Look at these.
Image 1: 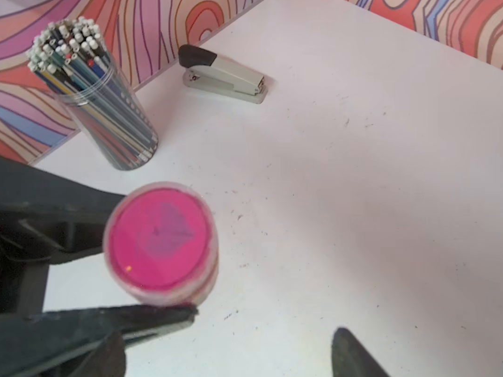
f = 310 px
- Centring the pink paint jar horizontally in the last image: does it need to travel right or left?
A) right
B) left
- A)
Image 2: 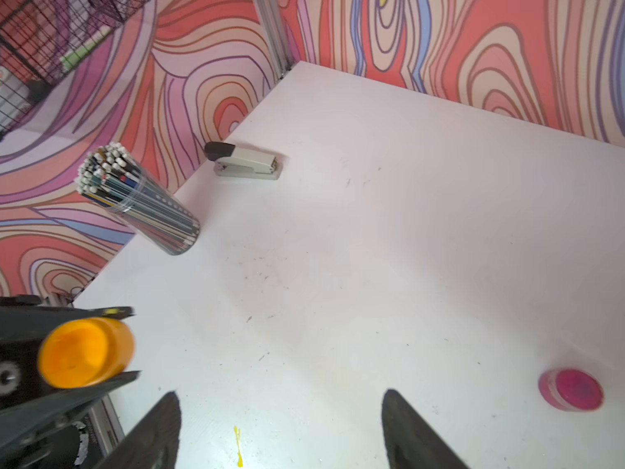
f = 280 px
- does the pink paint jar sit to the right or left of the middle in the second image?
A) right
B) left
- A)
